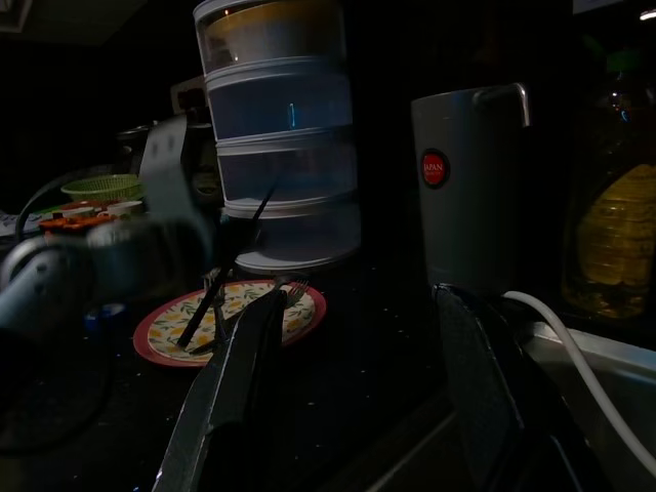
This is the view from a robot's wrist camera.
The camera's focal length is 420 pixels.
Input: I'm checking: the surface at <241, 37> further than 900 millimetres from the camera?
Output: Nope.
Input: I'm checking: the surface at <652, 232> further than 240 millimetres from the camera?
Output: Yep.
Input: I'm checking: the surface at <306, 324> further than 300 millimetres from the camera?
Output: Yep.
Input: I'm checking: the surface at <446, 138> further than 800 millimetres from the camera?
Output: Nope.
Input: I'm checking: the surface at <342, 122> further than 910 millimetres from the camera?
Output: Nope.
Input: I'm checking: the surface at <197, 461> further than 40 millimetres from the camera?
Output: Yep.
